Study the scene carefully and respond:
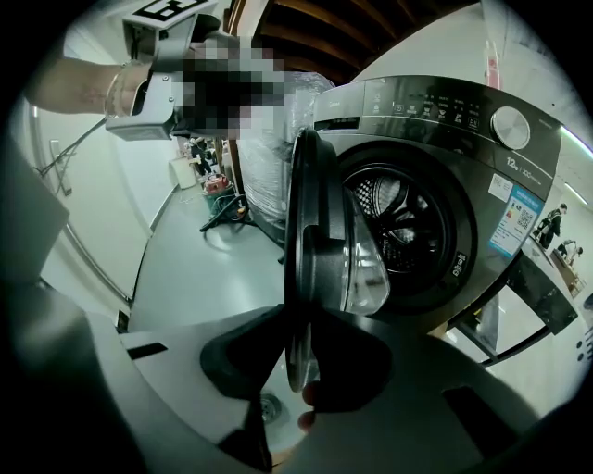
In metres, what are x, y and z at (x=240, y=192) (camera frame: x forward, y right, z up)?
(1.503, -0.691, 0.544)

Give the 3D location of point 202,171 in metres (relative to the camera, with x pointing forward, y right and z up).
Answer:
(2.892, -2.448, 1.688)

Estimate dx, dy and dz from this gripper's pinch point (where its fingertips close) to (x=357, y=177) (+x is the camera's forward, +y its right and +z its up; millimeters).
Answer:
(234, 159, 218)

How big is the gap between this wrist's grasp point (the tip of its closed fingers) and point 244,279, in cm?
83.1

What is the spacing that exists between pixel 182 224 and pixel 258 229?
1052mm

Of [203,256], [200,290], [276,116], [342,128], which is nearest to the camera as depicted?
[342,128]

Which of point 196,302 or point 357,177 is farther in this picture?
point 196,302

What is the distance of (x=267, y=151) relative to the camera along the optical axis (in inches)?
26.85

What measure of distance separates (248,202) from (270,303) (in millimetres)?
869

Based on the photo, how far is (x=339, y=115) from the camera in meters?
0.286

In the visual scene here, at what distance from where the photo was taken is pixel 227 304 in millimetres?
698

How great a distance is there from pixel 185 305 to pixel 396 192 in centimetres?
135.2

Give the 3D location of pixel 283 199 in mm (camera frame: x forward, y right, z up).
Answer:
(799, -95, 232)

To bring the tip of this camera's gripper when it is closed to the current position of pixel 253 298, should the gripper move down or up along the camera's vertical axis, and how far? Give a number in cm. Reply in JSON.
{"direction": "down", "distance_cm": 28.2}

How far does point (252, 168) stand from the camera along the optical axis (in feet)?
2.769

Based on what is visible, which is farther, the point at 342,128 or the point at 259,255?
the point at 259,255

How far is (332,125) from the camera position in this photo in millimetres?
322

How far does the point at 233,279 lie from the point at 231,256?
0.700 feet

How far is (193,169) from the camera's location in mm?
2601

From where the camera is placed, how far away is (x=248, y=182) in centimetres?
98.3

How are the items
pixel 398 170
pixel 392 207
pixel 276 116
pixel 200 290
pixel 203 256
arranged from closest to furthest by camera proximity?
pixel 398 170 → pixel 276 116 → pixel 392 207 → pixel 200 290 → pixel 203 256

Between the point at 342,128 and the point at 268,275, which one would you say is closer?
the point at 342,128

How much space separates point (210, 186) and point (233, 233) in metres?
0.500

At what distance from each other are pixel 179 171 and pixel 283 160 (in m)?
3.328

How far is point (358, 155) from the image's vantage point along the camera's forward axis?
0.975ft

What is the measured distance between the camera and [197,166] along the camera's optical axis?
272.0cm

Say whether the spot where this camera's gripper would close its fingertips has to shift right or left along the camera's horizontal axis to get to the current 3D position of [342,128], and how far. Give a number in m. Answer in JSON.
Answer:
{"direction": "right", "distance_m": 0.117}
